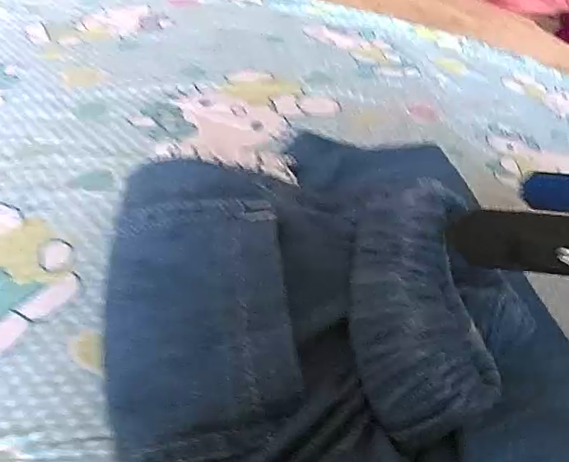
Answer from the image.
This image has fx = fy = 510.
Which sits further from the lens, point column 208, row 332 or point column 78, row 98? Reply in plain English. Probably point column 78, row 98.
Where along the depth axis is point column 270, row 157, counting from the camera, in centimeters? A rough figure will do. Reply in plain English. I'd estimate 24 cm.
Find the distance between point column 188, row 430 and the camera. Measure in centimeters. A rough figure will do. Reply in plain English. 13 cm or so.
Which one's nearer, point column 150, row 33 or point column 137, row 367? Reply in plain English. Point column 137, row 367 is closest.
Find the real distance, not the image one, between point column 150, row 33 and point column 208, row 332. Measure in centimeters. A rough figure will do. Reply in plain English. ~34 cm
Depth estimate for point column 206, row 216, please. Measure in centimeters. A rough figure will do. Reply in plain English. 19 cm, roughly.
